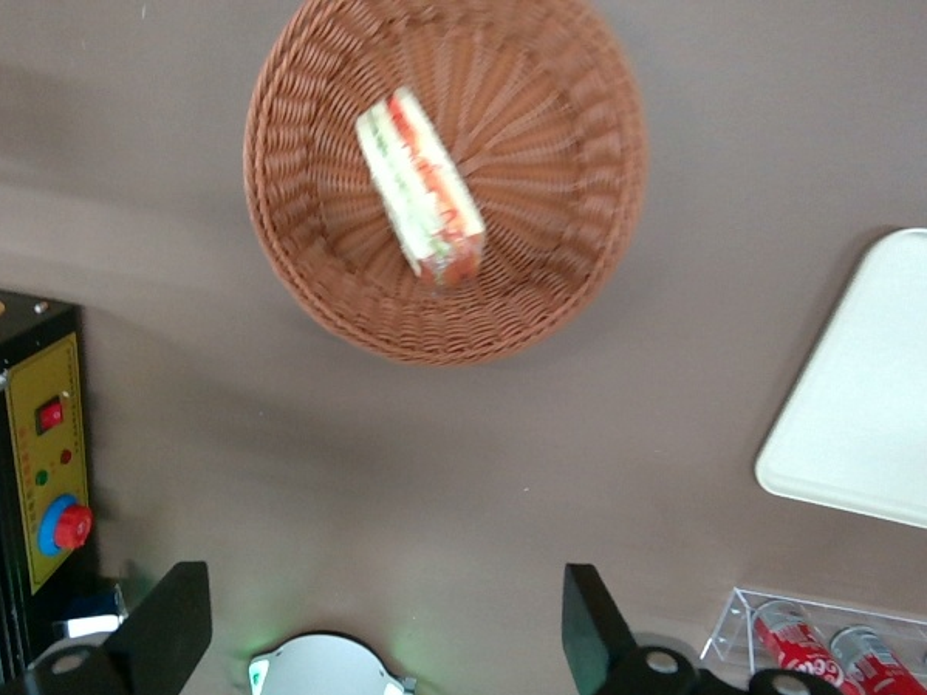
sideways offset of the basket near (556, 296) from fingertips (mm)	111 right
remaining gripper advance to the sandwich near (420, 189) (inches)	10.4
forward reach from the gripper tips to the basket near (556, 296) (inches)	13.2
